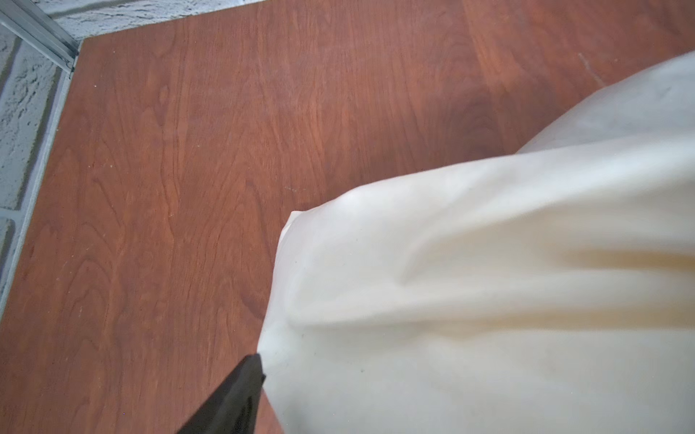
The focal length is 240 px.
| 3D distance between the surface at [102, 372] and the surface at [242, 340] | 0.136 m |
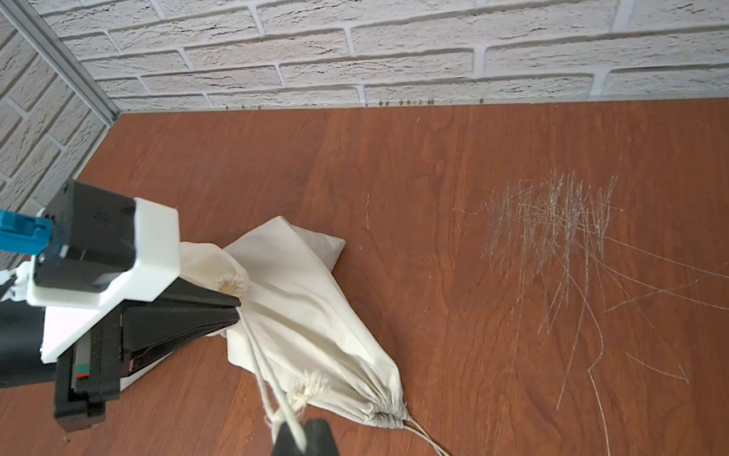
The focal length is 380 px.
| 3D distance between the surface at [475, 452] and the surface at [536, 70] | 0.439 m |
